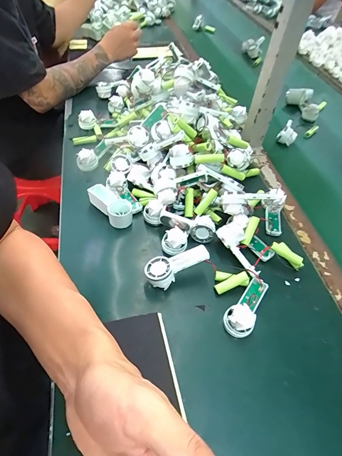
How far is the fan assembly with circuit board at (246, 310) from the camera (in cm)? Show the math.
Endpoints: (256, 278), (232, 336)
Real size: about 8.8 cm
Apparent size = sqrt((256 - 232)^2 + (336 - 278)^2) = 63 px
Focal length: about 280 px
Distance = focal length * real size / apparent size = 280 * 8.8 / 63 = 39.1 cm
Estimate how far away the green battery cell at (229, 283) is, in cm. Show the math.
Endpoints: (214, 289), (249, 277)
Real size: about 5.4 cm
Apparent size = sqrt((249 - 214)^2 + (289 - 277)^2) = 37 px
Distance = focal length * real size / apparent size = 280 * 5.4 / 37 = 40.9 cm
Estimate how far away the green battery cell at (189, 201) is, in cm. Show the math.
Endpoints: (189, 187), (189, 217)
Real size: about 5.2 cm
Apparent size = 217 - 187 = 30 px
Distance = focal length * real size / apparent size = 280 * 5.2 / 30 = 48.5 cm
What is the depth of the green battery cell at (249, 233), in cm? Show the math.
Endpoints: (256, 216), (243, 246)
Real size: about 5.3 cm
Apparent size = sqrt((256 - 243)^2 + (246 - 216)^2) = 33 px
Distance = focal length * real size / apparent size = 280 * 5.3 / 33 = 45.0 cm
